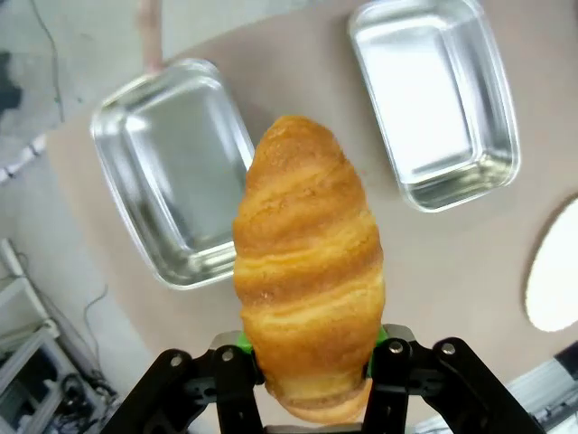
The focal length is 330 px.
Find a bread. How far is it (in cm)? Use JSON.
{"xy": [310, 288], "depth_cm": 10.0}
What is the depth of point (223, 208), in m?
0.32
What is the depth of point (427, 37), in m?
0.27
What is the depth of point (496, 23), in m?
0.26
